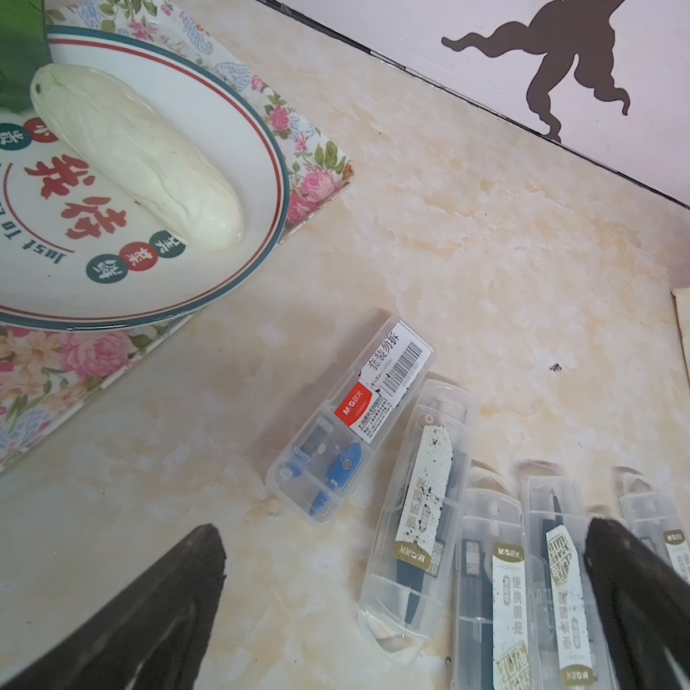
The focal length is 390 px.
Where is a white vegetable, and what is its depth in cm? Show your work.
Position in the image: (88, 106)
Edges: (115, 182), (166, 124)
Size in the image = √((166 − 115)² + (182 − 124)²) = 77 px
True size ≈ 3.9 cm
Distance from the camera = focal length × true size / size in the image = 390 × 3.9 / 77 = 19.8 cm
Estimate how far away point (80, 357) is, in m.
0.194
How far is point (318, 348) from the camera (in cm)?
24.9
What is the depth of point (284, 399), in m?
0.228
